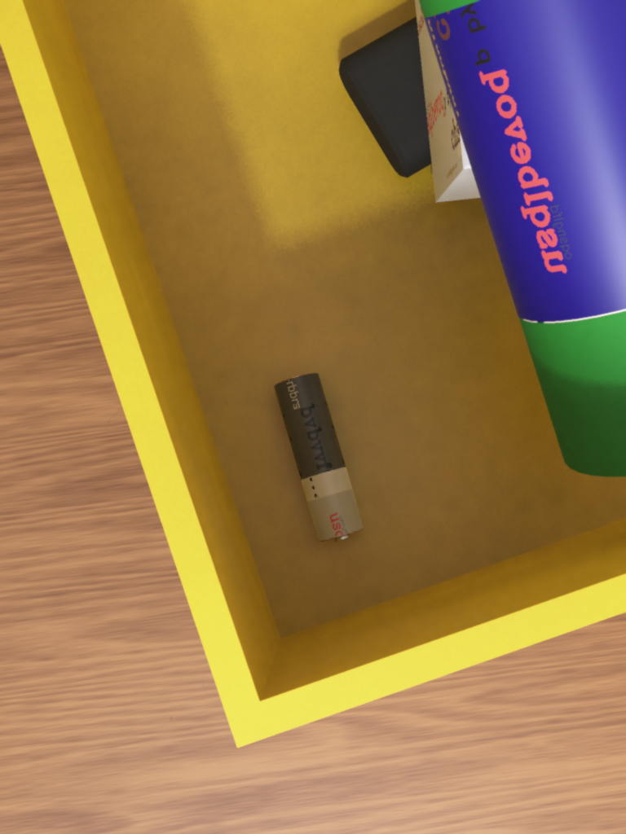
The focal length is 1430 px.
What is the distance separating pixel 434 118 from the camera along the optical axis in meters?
0.412

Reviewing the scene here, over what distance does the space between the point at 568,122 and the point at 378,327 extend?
144mm

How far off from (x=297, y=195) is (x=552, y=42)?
6.07 inches

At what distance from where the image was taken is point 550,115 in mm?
313

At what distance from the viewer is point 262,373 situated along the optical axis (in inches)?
17.58

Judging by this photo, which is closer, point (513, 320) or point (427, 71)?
point (427, 71)

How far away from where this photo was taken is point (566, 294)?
1.078 feet

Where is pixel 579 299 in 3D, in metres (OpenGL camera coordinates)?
(0.061, 0.027, -0.327)

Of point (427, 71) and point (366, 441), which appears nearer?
point (427, 71)

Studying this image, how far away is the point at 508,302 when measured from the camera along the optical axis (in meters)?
0.448

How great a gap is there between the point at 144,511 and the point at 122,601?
29 millimetres

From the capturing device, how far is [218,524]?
0.333 meters

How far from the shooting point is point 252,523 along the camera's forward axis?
0.443 m

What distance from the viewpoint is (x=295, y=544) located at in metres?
0.442

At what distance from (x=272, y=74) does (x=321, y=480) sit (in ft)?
0.431

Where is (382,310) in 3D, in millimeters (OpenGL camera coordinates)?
(22, 33, -448)

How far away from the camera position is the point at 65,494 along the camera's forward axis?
44.7cm

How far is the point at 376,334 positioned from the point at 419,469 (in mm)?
44

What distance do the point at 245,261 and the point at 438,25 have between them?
14.0cm

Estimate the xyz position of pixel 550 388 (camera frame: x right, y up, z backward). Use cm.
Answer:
(5.8, 0.7, -34.8)
